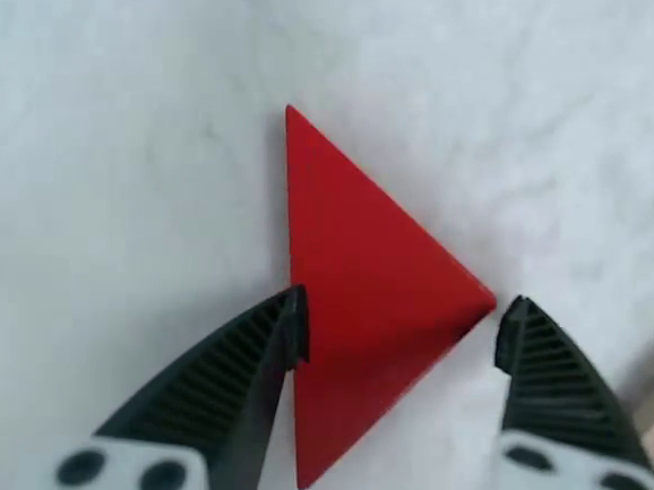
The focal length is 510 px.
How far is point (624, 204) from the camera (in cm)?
12.0
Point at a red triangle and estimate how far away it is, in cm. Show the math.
Pixel: (390, 300)
Endpoints: (308, 296), (489, 291)
Apparent span = √((489 - 308)² + (296 - 291)²) = 181 px
Real span ≈ 4.2 cm
Depth = focal length · real span / apparent span = 510 · 4.2 / 181 = 11.8 cm
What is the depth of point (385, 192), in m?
0.129
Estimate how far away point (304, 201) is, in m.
0.122
